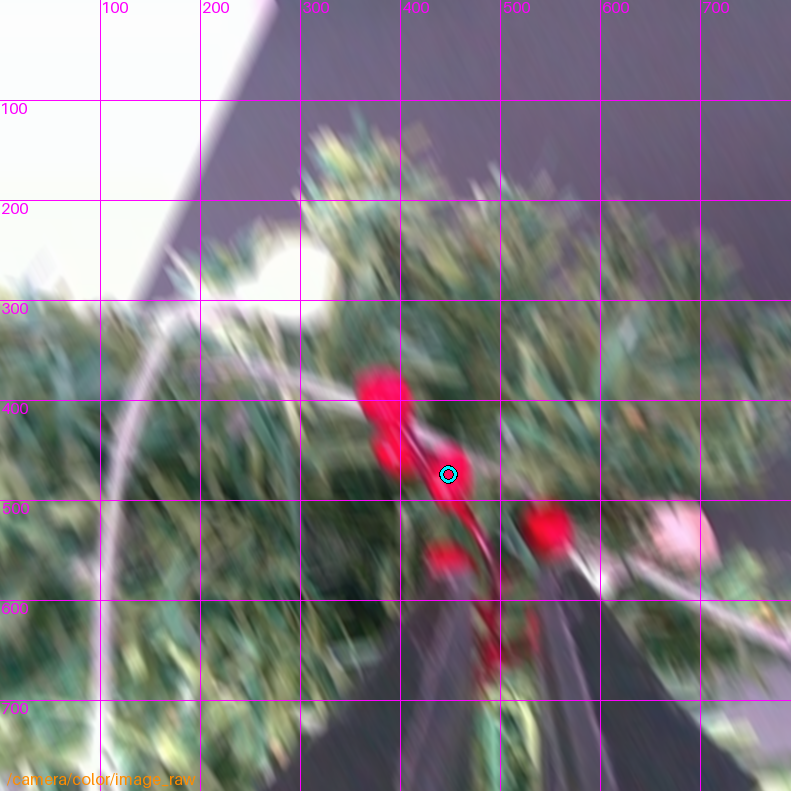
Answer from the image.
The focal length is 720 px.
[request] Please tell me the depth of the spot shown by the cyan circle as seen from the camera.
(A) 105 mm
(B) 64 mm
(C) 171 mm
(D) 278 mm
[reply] (A)
